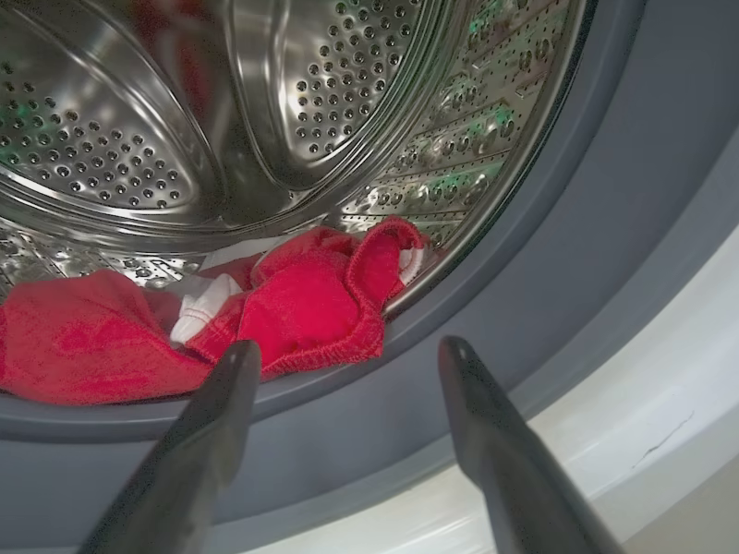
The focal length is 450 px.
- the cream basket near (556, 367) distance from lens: no cream basket visible
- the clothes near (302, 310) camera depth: 20.8 cm
